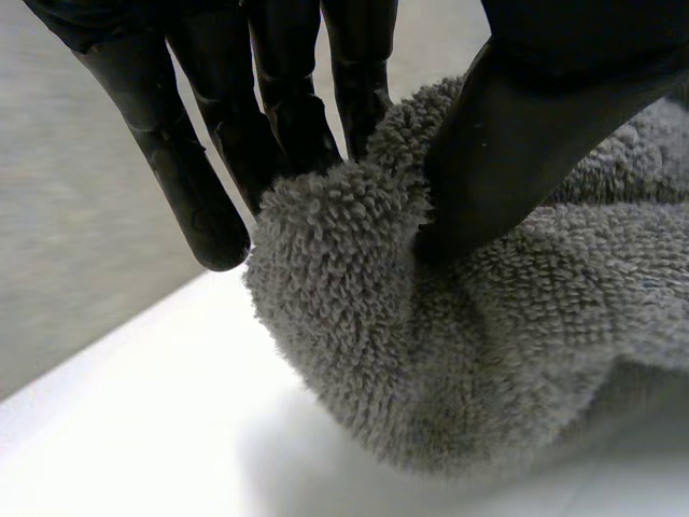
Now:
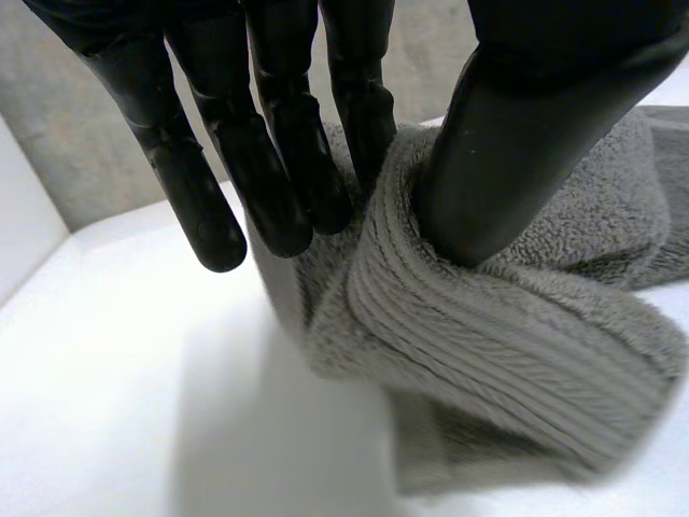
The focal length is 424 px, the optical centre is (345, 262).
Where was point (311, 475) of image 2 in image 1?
out of view
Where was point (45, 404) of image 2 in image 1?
out of view
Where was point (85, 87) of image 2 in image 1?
out of view
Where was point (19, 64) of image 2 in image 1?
out of view
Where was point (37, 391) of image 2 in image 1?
out of view
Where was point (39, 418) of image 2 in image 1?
out of view
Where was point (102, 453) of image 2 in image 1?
out of view
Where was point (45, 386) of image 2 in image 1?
out of view
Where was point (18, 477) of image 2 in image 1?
out of view
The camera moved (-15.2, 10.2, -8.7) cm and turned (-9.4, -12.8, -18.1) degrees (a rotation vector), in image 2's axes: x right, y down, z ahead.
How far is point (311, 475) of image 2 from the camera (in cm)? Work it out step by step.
In image 1: out of view, so can't triangulate
Depth by eye ~ 18.8 cm
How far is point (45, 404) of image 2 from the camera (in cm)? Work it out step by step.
In image 1: out of view, so can't triangulate
Depth by eye ~ 26.3 cm
